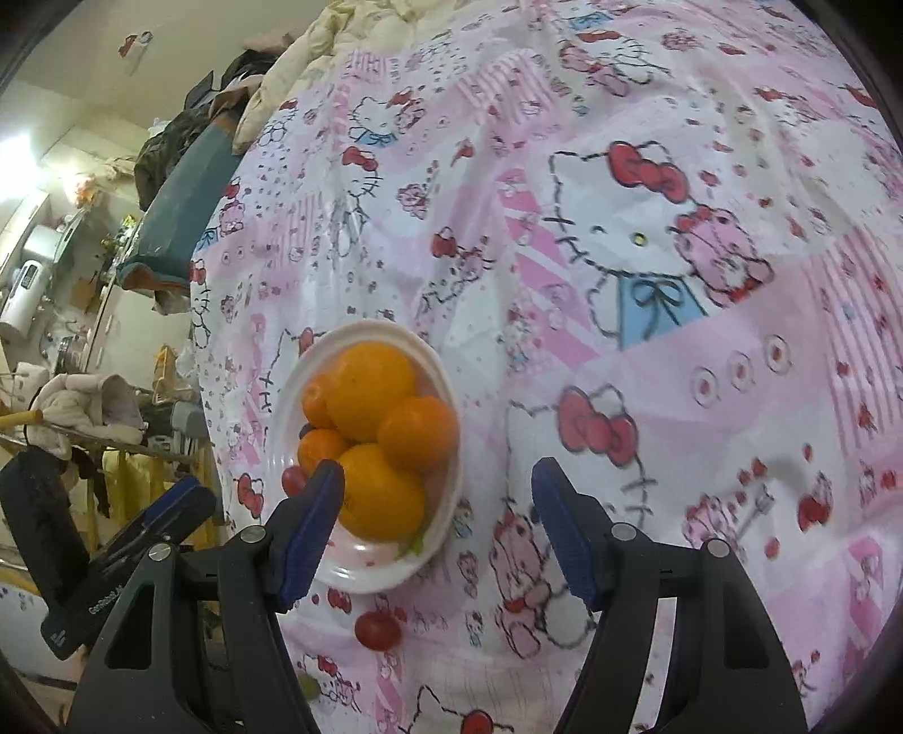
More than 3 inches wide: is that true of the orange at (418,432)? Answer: Nope
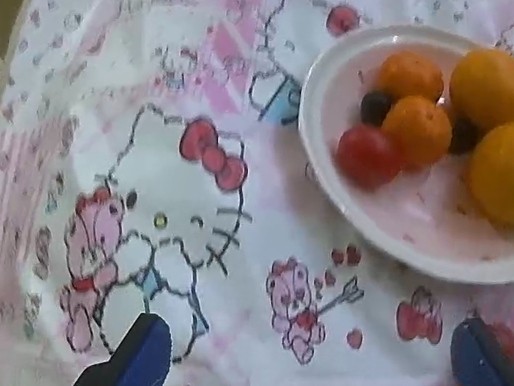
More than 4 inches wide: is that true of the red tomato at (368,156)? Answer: Nope
